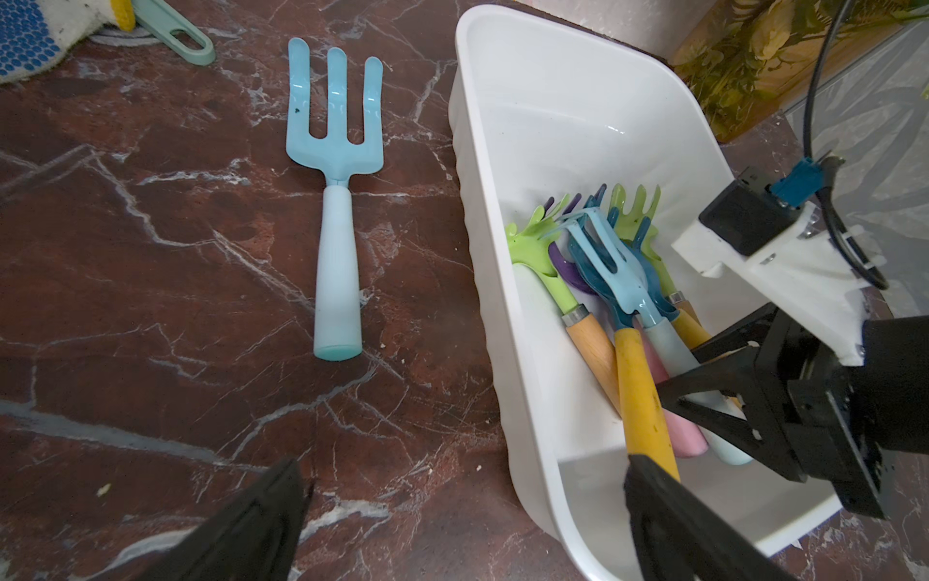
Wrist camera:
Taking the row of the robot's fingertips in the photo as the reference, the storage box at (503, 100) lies above it.
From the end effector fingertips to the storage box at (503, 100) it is 30.3 cm.
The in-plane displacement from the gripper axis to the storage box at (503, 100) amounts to 3.8 cm right and 9.8 cm up.
